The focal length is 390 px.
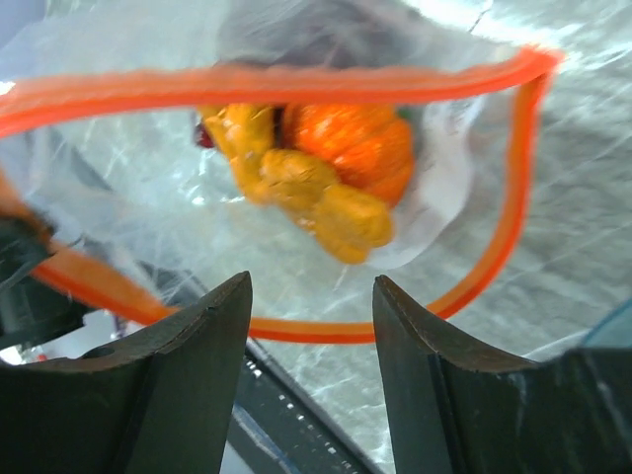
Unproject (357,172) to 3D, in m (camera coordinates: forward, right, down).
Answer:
(0.192, 0.017, -0.031)

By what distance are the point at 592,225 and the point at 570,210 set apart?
0.040 feet

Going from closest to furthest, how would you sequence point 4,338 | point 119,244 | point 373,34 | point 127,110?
point 127,110 → point 373,34 → point 4,338 → point 119,244

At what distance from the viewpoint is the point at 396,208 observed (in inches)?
8.96

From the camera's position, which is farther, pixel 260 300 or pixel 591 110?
pixel 260 300

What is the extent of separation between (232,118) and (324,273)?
146 mm

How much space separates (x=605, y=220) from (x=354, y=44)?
0.551 ft

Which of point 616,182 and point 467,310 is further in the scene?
point 467,310

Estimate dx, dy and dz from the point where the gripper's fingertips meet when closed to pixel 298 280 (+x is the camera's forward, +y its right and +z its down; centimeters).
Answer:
(16.8, -1.5, 1.9)

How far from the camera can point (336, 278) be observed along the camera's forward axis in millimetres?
294

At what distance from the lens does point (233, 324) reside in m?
0.121

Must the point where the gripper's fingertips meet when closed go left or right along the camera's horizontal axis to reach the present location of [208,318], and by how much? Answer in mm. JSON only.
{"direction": "left", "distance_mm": 24}

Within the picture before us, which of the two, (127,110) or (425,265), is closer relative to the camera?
(127,110)

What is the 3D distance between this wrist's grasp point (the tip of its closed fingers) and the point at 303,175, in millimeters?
51

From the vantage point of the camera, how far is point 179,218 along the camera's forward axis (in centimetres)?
39.8

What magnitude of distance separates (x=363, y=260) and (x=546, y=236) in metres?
0.098

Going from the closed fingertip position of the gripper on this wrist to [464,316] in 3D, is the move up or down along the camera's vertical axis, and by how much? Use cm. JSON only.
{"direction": "down", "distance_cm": 3.2}

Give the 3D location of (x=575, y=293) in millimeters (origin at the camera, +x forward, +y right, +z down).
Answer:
(201, 132, 31)

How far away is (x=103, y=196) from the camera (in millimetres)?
479

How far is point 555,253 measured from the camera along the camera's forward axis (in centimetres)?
20.3

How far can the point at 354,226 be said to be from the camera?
16.3 cm

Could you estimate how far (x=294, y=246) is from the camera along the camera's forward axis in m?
0.312

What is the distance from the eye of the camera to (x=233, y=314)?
121 millimetres

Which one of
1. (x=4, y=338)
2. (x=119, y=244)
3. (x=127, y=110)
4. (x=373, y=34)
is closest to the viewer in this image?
(x=127, y=110)

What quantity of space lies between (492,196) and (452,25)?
95mm

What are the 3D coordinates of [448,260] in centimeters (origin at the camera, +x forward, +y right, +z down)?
(23.8, 7.7, 1.6)

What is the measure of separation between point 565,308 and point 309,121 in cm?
16.7
